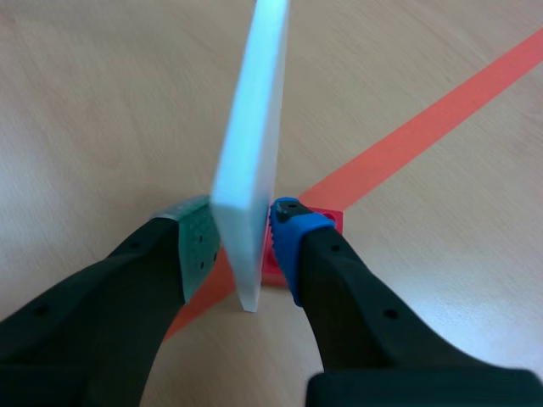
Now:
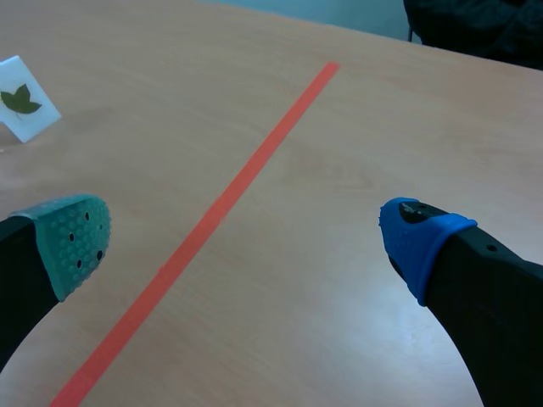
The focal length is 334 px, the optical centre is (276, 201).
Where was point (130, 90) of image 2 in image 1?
out of view
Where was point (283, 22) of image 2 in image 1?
out of view
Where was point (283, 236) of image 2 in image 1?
[500, 245]
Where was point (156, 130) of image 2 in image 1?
out of view
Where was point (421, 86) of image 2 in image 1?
out of view
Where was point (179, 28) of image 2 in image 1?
out of view
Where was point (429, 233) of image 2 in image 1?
on the gripper
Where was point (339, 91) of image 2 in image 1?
out of view
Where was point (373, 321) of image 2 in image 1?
out of view
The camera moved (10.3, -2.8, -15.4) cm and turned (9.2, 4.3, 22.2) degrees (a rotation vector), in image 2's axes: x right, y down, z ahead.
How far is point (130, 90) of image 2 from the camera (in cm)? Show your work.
In image 1: out of view, so can't triangulate
Depth ≈ 49.3 cm
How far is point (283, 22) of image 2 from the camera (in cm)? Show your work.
In image 1: out of view, so can't triangulate
Depth ≈ 58.0 cm
